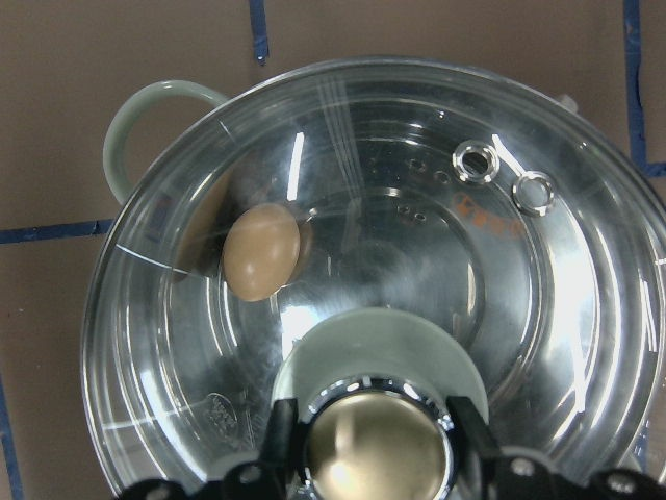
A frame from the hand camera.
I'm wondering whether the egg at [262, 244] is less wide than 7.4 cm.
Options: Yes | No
Yes
